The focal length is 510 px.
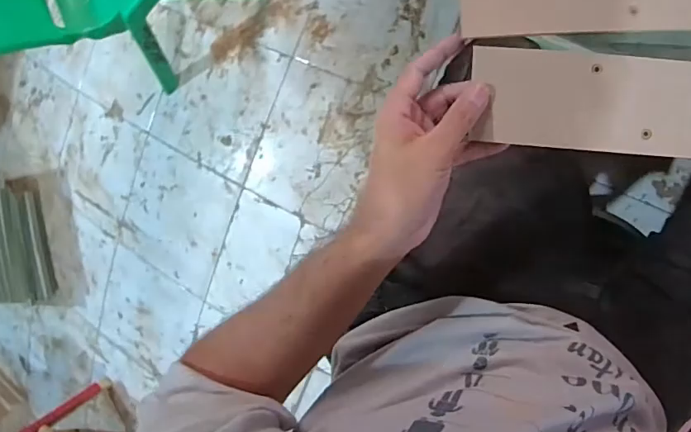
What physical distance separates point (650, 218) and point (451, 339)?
0.64 metres

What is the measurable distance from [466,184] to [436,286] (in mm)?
102

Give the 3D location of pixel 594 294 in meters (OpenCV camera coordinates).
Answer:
(0.219, 0.079, 0.417)

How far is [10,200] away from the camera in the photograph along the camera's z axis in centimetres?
124.0

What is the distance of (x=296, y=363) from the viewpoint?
0.37 m

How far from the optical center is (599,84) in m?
0.30

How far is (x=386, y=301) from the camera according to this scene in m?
0.47

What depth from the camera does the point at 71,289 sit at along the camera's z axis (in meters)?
1.34

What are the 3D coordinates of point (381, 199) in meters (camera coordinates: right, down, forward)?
(0.023, -0.011, 0.326)

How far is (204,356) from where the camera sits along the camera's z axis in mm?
371

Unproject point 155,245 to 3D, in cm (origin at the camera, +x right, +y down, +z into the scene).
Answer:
(-46.9, 8.5, 120.2)

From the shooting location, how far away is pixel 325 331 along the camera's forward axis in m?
0.36

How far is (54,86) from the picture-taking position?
1.30m

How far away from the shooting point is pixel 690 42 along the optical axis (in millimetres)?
286
